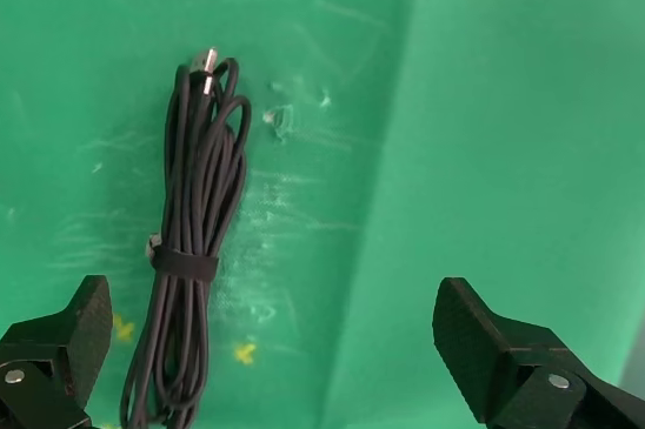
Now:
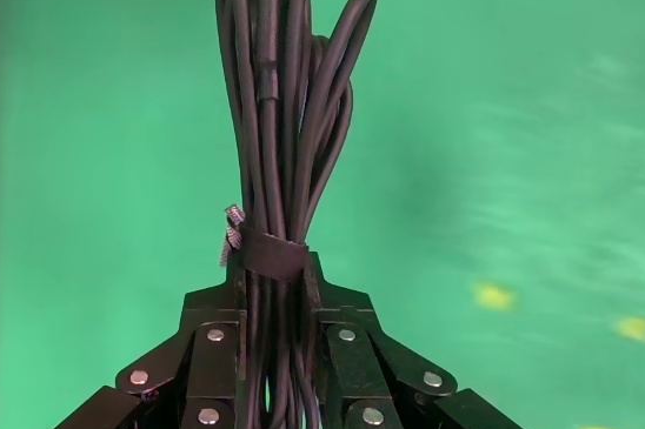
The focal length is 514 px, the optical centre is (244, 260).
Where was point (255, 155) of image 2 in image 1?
moved
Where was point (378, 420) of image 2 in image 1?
on the gripper
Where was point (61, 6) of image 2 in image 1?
out of view
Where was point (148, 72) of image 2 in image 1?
out of view
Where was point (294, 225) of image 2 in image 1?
moved
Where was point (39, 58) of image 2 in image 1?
out of view
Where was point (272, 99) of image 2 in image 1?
moved
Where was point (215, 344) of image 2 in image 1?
on the gripper
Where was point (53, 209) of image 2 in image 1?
out of view
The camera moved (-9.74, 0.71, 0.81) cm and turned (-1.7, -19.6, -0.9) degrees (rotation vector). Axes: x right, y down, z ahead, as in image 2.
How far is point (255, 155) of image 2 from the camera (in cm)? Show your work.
Match in image 1: it moved, so can't triangulate
Depth ≈ 14.0 cm
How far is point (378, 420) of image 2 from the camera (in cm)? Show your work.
Match in image 1: it moves with the camera, so can't triangulate
Depth ≈ 9.2 cm
